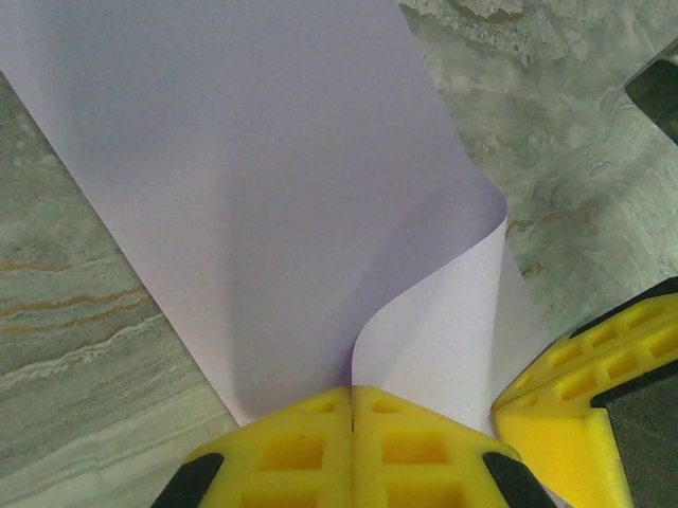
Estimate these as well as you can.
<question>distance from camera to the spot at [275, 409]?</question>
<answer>10cm from the camera.</answer>
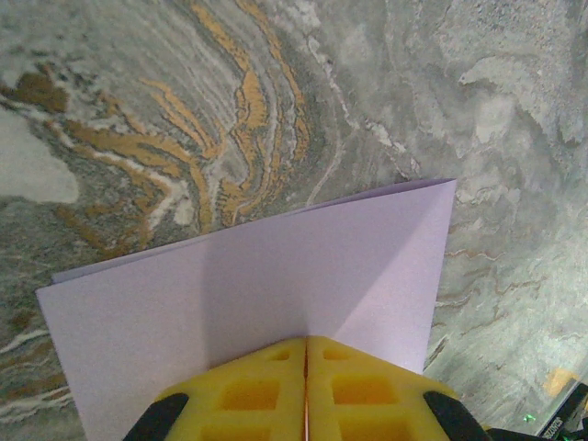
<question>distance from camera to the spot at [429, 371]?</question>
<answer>14cm from the camera.</answer>
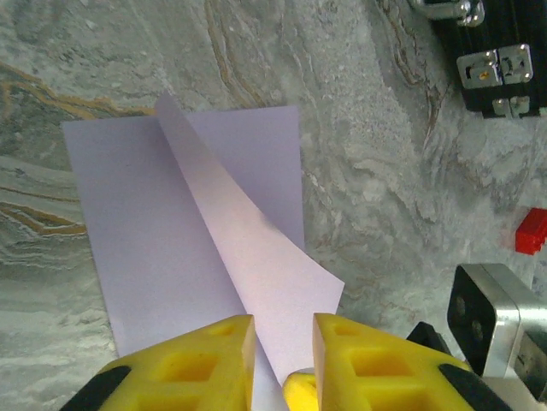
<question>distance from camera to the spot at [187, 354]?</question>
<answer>7cm from the camera.</answer>
